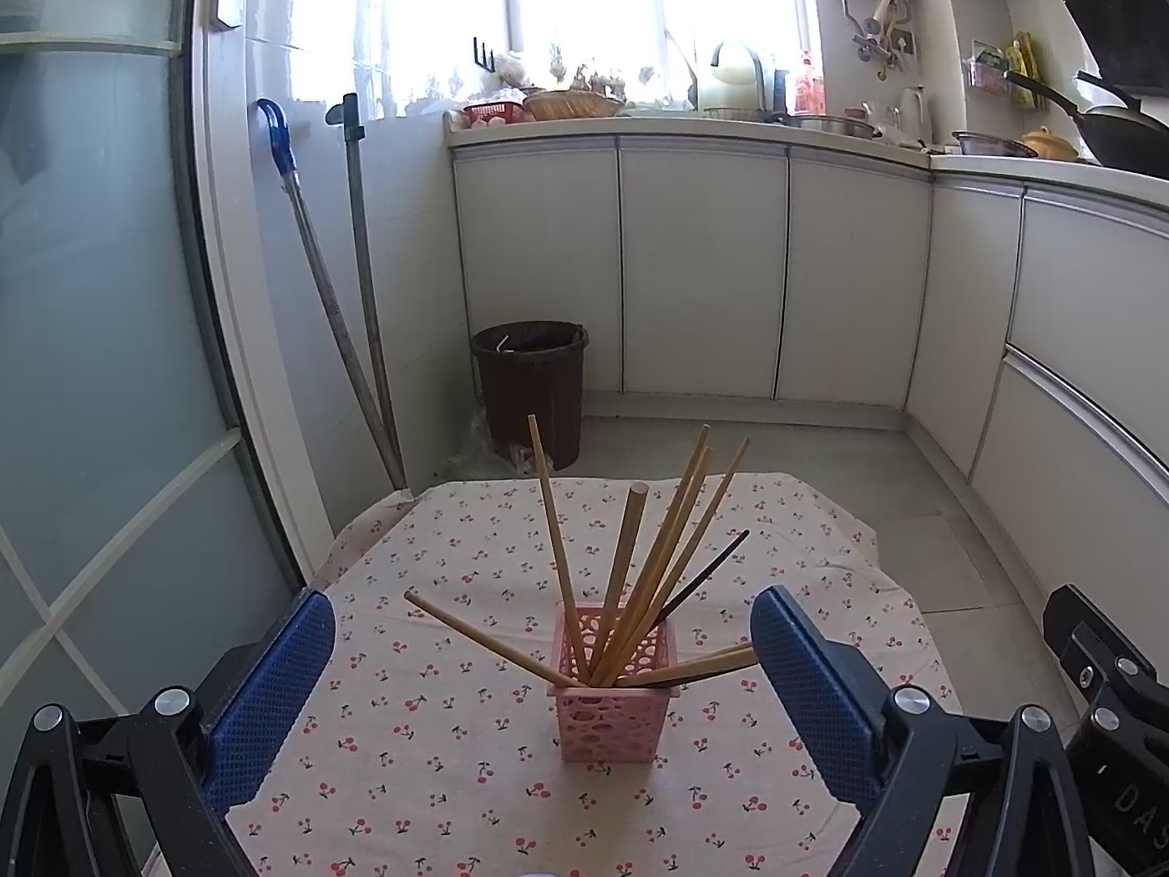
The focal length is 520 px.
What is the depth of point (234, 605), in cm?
40.9
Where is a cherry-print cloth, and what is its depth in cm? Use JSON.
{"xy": [417, 785], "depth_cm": 30.7}
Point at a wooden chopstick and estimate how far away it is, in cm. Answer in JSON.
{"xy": [547, 672], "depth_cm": 26.6}
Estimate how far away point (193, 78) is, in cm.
26.4
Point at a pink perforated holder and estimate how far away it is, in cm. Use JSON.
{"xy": [603, 725], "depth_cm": 29.3}
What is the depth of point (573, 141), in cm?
103.7
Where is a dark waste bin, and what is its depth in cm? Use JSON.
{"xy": [528, 363], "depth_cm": 102.6}
